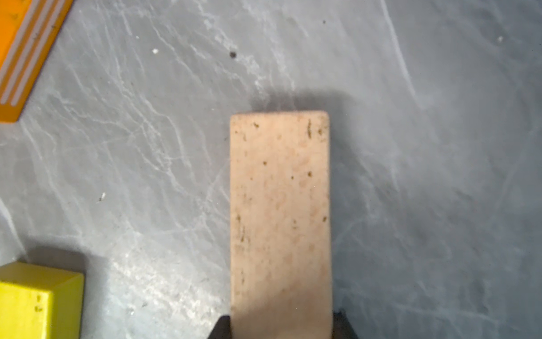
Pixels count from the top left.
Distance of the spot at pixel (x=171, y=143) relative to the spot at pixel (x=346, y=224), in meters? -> 0.066 m
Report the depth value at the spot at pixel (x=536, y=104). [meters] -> 0.090 m
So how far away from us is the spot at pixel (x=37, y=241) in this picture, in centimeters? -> 11.6 cm
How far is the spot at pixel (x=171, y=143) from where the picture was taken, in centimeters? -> 10.7 cm
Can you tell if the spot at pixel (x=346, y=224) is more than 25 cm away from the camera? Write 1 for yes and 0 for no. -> 0
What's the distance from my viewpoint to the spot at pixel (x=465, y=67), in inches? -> 3.7 in
